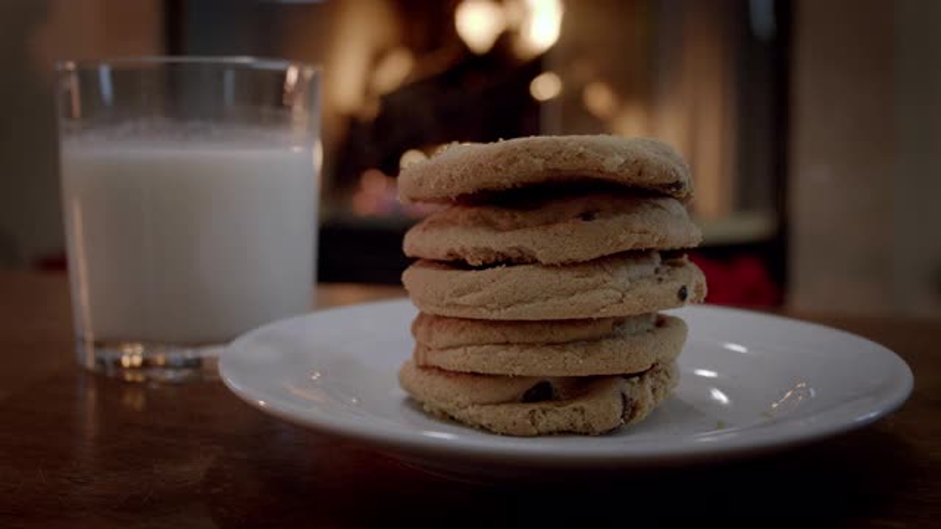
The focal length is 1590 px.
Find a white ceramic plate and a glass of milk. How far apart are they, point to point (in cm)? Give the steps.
White ceramic plate: pixel (696, 423), depth ≈ 43.0 cm
Glass of milk: pixel (187, 204), depth ≈ 52.7 cm
Difference across the image ≈ 16.7 cm
Depth difference = 52.7 − 43.0 = 9.7 cm
Straight-line distance = √(difference across the image² + depth difference²) = √(16.7² + 9.7²) = 19.3 cm
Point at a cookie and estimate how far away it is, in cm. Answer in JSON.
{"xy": [553, 231], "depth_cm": 40.3}
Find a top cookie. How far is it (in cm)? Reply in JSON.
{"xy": [546, 168], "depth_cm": 39.2}
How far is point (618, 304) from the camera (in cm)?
40.1
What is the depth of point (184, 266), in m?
0.530
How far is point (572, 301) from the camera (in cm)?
39.9
